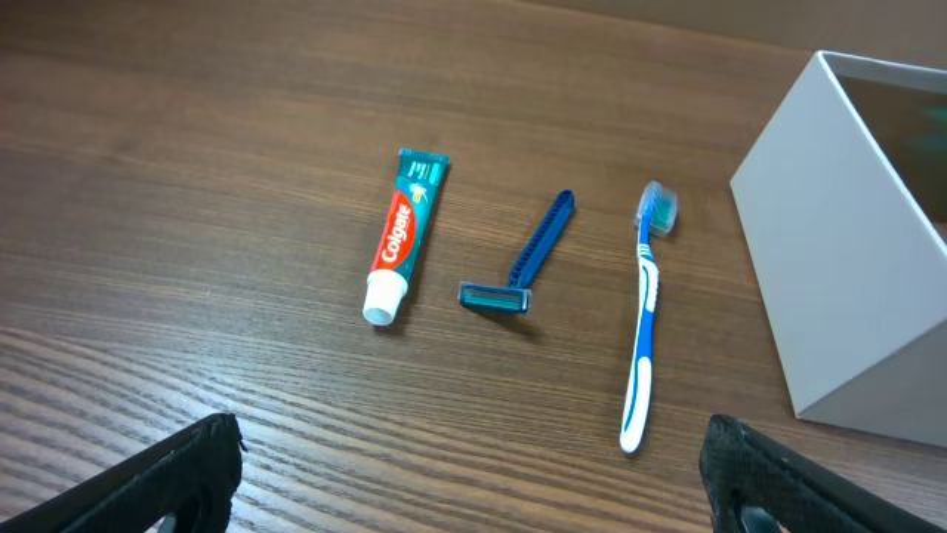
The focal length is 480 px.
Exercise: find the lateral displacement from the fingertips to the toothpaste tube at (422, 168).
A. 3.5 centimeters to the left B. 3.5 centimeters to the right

A. 3.5 centimeters to the left

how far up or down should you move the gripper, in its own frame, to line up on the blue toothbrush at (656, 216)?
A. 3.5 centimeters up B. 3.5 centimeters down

B. 3.5 centimeters down

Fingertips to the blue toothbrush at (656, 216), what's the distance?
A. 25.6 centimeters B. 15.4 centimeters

A. 25.6 centimeters

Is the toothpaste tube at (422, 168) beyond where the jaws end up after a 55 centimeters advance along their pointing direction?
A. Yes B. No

B. No

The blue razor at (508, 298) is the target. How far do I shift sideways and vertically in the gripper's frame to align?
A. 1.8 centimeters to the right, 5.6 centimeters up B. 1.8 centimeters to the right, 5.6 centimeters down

B. 1.8 centimeters to the right, 5.6 centimeters down

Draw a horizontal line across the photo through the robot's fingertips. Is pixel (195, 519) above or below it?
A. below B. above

A. below

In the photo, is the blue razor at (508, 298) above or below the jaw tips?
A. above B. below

A. above

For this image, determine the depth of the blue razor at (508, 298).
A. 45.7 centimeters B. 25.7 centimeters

B. 25.7 centimeters

